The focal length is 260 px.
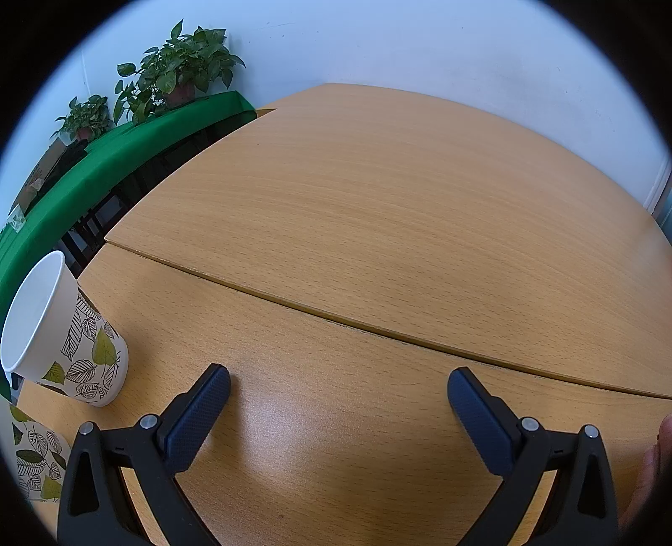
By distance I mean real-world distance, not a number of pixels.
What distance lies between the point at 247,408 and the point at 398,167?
235 millimetres

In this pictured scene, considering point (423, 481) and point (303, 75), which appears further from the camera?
point (303, 75)

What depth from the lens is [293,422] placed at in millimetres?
100

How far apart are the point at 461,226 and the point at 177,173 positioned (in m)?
0.303

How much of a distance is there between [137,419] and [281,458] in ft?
0.267

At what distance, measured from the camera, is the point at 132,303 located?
0.136m

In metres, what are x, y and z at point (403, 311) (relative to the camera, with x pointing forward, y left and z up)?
(0.132, -0.034, -0.010)

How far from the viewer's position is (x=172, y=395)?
0.103 m

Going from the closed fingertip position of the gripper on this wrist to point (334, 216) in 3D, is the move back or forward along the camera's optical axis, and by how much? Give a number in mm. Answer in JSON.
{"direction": "forward", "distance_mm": 48}

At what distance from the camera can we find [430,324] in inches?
5.00

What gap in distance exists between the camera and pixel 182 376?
0.110 metres

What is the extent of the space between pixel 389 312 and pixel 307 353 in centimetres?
4.6

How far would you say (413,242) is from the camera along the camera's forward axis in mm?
162

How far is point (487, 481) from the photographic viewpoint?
78mm

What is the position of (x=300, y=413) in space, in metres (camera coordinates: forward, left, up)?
(0.103, 0.016, -0.053)

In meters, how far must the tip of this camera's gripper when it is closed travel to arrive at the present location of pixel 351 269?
0.052

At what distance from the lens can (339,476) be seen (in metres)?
0.086

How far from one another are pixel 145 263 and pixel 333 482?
0.189 m

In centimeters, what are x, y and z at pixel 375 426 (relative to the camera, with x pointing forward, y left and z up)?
(10.0, -1.6, -5.8)

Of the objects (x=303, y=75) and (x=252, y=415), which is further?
(x=303, y=75)

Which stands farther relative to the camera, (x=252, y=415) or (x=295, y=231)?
(x=295, y=231)

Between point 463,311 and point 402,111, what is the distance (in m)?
0.429

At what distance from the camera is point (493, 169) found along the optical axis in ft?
0.804

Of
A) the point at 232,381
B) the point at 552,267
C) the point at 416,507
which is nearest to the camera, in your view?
the point at 416,507

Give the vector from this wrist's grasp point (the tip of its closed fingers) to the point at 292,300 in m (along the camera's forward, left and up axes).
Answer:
(0.006, 0.023, 0.030)

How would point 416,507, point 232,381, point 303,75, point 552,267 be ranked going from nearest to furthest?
1. point 416,507
2. point 232,381
3. point 552,267
4. point 303,75

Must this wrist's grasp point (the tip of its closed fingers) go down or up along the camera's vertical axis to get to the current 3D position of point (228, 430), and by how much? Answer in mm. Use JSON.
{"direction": "down", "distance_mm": 27}
